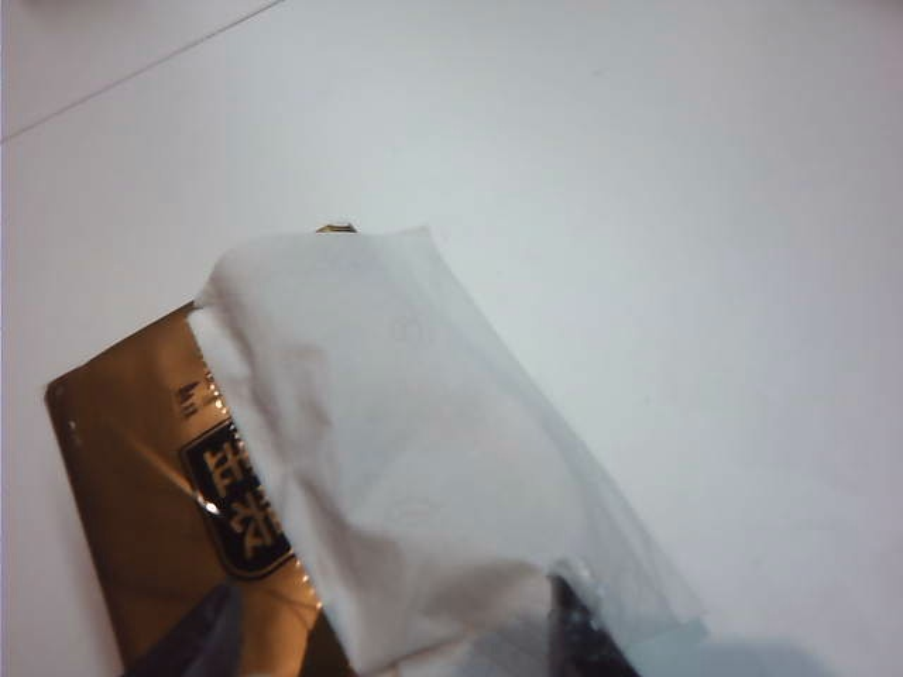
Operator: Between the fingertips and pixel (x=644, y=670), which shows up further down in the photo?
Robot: pixel (x=644, y=670)
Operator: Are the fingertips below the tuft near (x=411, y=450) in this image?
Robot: yes
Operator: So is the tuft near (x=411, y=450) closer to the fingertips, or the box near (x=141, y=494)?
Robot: tuft
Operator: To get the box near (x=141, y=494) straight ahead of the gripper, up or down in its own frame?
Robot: down
